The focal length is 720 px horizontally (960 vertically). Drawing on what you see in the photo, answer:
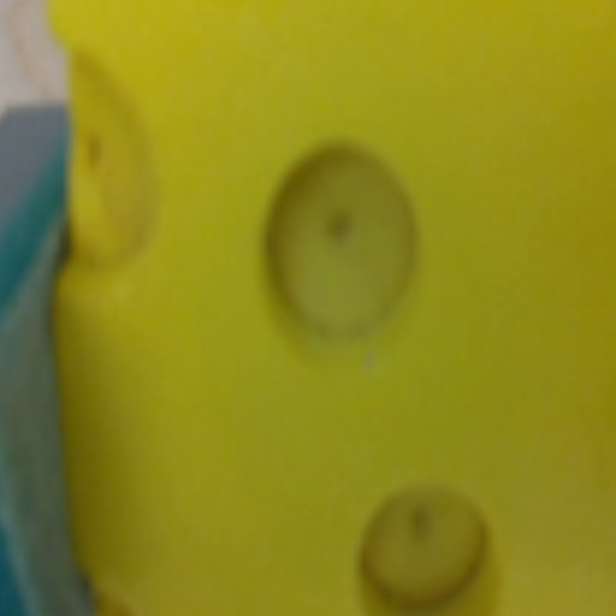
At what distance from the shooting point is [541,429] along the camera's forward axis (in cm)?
6.7

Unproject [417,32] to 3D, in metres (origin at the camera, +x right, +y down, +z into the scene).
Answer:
(0.009, -0.018, 0.063)

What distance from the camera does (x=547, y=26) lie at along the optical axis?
6.3cm

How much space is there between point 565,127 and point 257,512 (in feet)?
0.126

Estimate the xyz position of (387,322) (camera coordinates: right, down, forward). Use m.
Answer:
(0.007, 0.001, 0.067)

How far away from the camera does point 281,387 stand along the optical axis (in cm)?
6.7

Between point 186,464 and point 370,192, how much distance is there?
0.026 m

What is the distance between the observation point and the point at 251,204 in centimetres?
6.5

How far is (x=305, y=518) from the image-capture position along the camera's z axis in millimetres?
68

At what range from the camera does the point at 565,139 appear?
0.064 metres

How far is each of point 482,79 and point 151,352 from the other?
35 millimetres

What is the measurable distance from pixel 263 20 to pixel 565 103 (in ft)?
0.088

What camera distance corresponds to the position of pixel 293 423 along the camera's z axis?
6.7 cm

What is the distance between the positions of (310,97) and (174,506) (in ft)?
0.101

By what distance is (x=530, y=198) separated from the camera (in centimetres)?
6.4

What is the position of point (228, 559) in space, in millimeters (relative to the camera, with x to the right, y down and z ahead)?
(-8, 18, 69)

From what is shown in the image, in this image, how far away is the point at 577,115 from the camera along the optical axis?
0.063 meters

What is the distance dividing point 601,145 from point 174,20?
0.038m
